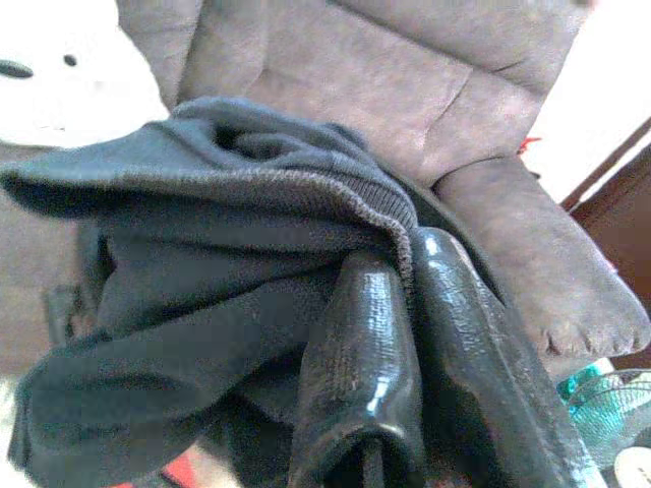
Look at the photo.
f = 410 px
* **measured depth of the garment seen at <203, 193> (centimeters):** 9.6
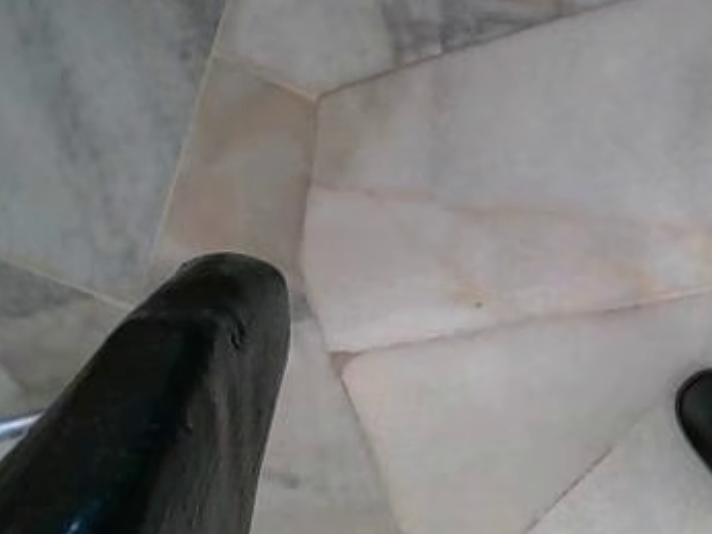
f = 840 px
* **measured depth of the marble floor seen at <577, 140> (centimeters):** 66.8
